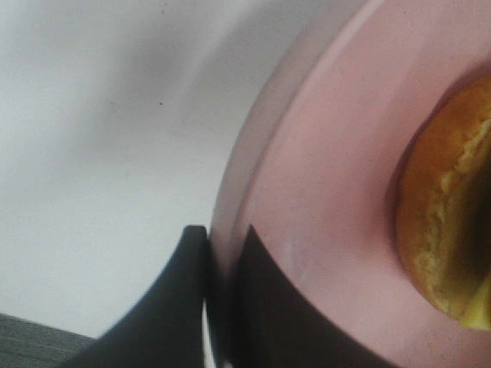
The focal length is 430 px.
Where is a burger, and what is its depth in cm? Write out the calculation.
Position in the image: (448, 212)
Opposite edges: (442, 105), (442, 312)
Span in the image = 312 - 105 = 207 px
True span ≈ 6.5 cm
Distance from the camera = focal length × true span / span in the image = 430 × 6.5 / 207 = 13.5 cm
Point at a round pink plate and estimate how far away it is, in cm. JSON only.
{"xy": [335, 169], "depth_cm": 12.6}
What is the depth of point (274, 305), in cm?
7.8
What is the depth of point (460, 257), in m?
0.14
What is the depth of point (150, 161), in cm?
21.9
